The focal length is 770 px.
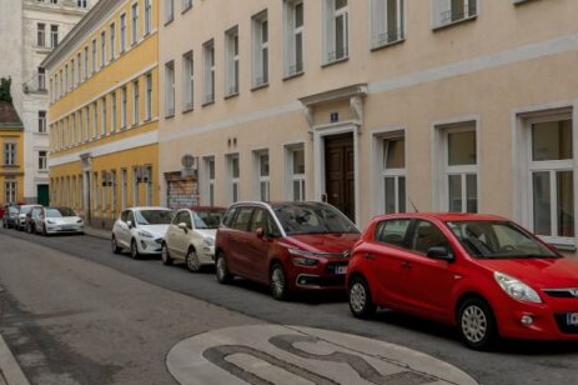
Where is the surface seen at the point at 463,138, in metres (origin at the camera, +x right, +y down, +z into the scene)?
(3.38, -1.05, 14.74)

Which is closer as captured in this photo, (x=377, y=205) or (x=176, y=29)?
(x=377, y=205)

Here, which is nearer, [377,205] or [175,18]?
[377,205]

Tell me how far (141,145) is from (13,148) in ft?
128

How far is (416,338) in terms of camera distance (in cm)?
912

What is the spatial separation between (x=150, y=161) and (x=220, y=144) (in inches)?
348

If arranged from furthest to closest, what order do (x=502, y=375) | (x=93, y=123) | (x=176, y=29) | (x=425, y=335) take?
1. (x=93, y=123)
2. (x=176, y=29)
3. (x=425, y=335)
4. (x=502, y=375)

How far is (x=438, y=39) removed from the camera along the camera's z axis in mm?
14996

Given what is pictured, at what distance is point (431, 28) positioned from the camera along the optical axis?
15.2 metres

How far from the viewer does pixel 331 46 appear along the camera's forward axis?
19317mm

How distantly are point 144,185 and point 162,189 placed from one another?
8.10 ft

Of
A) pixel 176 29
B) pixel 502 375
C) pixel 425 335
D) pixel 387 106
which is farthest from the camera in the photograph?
pixel 176 29

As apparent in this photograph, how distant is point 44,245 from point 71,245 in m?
1.01

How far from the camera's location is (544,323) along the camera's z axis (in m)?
7.96

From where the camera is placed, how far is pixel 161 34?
106 ft

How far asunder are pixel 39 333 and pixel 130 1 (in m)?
29.5

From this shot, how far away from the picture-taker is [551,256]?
9.07 metres

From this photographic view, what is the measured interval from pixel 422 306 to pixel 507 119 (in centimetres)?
513

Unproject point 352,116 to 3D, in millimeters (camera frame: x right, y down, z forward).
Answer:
(1492, -1770, 17897)

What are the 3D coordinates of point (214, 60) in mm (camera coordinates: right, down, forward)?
(-2641, -4654, 27088)

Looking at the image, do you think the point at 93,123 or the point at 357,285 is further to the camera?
the point at 93,123

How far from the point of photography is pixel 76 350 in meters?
8.92

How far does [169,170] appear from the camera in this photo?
31.3 meters
